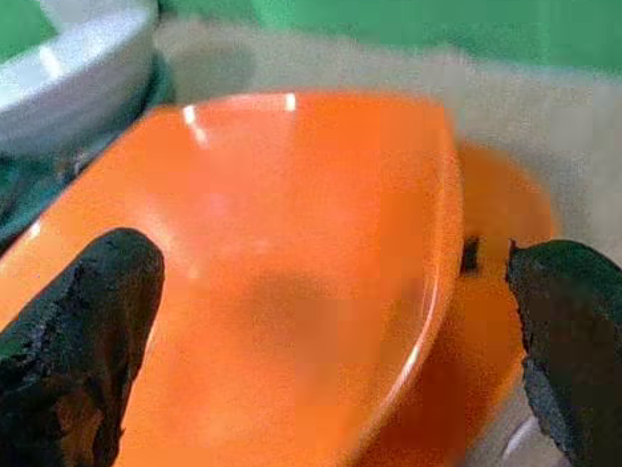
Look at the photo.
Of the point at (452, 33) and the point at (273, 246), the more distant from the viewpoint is the point at (452, 33).
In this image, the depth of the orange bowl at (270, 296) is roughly two hundred fifteen millimetres.
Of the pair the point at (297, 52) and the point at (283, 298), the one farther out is the point at (297, 52).
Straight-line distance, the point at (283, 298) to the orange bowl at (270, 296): six millimetres.
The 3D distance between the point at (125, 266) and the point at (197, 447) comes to one hundred twenty-one millimetres.
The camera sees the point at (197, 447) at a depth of one hundred eighty-four millimetres.
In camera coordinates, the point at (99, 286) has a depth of seventy-seven millimetres.
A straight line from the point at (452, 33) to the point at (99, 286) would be two hundred fifty-five millimetres long.
